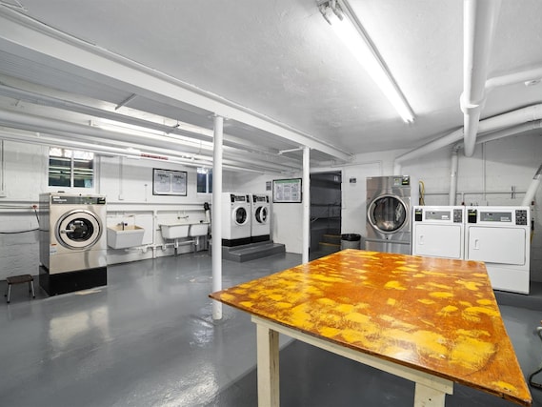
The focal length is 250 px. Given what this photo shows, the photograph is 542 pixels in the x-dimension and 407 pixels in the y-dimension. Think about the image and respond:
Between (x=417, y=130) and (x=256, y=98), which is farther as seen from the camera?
(x=417, y=130)

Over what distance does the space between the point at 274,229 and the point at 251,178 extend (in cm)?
187

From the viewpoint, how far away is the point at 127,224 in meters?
5.76

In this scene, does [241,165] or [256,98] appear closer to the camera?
[256,98]

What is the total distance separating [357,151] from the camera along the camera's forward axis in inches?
233

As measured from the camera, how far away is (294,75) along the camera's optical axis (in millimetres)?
2471

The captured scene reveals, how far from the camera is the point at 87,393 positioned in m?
1.79

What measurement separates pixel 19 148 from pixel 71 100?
106 inches

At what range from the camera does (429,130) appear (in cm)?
417

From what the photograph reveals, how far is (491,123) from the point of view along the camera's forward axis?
132 inches

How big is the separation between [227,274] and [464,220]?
410 centimetres

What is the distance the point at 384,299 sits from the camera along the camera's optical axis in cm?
140

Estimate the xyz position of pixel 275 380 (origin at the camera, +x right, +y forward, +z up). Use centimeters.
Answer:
(3, 137, -99)

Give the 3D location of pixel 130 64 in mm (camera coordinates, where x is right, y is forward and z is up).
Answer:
(-1256, 2204, 1239)

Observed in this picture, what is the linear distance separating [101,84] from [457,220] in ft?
16.3

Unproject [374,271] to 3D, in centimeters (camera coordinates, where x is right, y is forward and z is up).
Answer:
(85, 201, -56)

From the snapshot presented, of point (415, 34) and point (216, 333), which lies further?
point (216, 333)

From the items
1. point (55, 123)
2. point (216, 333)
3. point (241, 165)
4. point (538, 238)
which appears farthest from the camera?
point (241, 165)

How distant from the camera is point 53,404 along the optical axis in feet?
5.55

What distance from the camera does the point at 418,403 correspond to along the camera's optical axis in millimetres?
885

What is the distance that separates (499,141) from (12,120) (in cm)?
743

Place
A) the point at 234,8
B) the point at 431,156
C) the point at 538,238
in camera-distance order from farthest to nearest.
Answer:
the point at 431,156, the point at 538,238, the point at 234,8

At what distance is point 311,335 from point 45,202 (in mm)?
4683
